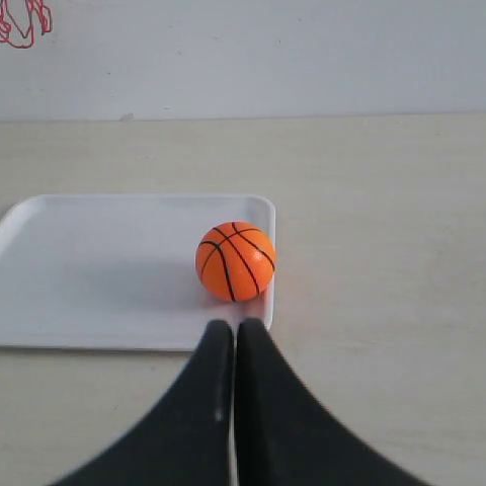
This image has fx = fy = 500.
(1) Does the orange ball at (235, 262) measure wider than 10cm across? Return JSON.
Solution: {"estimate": false}
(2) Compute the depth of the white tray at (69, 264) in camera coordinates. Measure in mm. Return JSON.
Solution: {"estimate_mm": 438}
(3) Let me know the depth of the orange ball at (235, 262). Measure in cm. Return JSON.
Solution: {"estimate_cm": 34.9}
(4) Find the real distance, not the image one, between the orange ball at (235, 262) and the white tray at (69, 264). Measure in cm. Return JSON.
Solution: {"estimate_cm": 17.1}
